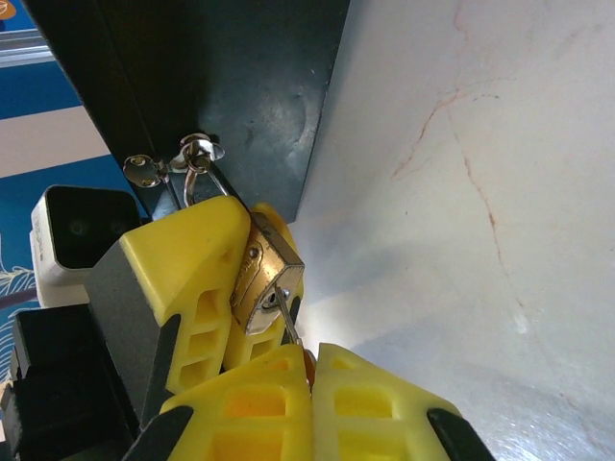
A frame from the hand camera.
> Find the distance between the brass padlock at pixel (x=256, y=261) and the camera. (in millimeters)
About 113 millimeters.
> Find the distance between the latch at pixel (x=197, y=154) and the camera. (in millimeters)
About 141 millimeters.
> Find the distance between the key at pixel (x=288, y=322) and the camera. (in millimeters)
About 119 millimeters.
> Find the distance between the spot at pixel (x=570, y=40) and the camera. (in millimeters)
About 68 millimeters.
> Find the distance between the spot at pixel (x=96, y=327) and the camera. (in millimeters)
About 136 millimeters.
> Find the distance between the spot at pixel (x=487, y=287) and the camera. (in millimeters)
About 107 millimeters.
